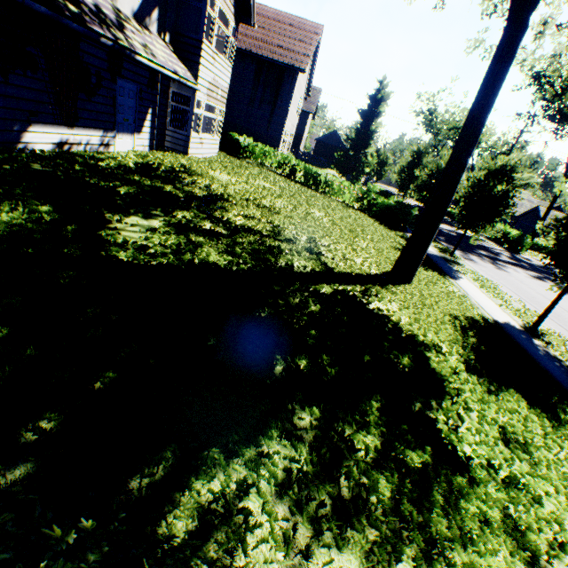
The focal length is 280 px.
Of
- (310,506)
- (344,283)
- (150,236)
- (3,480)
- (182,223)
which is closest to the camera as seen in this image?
(3,480)

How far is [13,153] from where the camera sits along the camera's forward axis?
6.32 metres

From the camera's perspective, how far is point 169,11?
34.5 feet

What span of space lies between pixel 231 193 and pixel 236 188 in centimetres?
110

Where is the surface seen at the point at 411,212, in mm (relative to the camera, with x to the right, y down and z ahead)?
(9291, -5212, 20719)

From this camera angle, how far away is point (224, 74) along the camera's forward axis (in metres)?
14.2

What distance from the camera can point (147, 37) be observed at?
9.15 metres

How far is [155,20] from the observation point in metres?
9.95

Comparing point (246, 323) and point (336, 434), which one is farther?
point (246, 323)

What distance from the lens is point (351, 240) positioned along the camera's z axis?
39.2 ft

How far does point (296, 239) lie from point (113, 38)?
6711 millimetres

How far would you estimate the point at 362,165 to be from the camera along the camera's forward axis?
43.4 metres

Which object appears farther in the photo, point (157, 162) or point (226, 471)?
point (157, 162)

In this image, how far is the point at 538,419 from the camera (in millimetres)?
5605

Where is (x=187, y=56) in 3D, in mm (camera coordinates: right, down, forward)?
(-3905, -9230, 11516)

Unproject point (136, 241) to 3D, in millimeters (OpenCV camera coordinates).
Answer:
(-2577, -735, 4953)

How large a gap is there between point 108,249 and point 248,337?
2.58 meters

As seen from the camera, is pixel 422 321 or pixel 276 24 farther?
pixel 276 24

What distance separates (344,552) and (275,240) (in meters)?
6.57

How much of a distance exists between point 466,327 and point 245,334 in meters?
7.55

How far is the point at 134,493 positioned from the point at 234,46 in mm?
18551

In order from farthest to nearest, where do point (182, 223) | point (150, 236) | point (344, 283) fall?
point (344, 283) > point (182, 223) > point (150, 236)

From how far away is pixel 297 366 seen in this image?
12.4 ft
